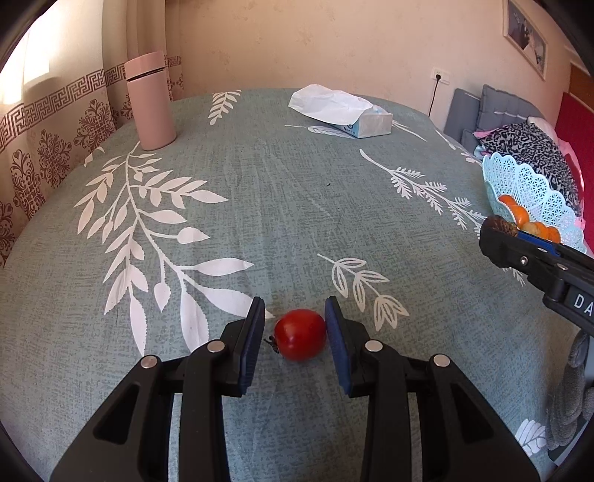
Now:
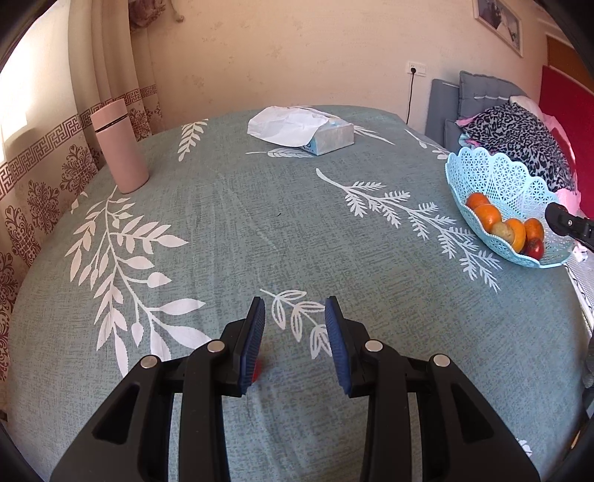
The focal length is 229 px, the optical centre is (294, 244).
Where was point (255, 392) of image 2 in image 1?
[318, 368]
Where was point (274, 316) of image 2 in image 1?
[334, 283]
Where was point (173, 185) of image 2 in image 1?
[206, 145]
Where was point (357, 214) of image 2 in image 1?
[404, 196]
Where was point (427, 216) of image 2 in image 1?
[463, 209]
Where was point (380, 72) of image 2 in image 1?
[406, 74]
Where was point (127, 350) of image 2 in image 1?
[146, 315]
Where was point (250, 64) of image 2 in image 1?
[279, 48]
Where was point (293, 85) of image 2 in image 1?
[319, 74]
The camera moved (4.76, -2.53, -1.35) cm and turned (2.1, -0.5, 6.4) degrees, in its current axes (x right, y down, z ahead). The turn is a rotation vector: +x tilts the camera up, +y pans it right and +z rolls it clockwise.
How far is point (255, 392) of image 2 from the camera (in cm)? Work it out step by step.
Same point in image 1: (318, 368)
Lens distortion: too large to triangulate
Depth ≈ 12.5 cm
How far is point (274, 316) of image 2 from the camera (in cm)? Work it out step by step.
Same point in image 1: (334, 283)
Lens distortion: small
With the camera's turn undone = (334, 283) rotated by (-2.1, 0.5, -6.4) degrees = (341, 287)
Parallax in x = 341 − 274 = 67 px
Pixels from centre = 341 − 294 = 47 px
Depth = (focal length × move right − pixels from centre × move ahead) ÷ parallax = (229 × 4.76 − 47 × (-1.35)) ÷ 67 = (1090.04 − (-63.45)) ÷ 67 = 1153.49 ÷ 67 = 17.2 cm
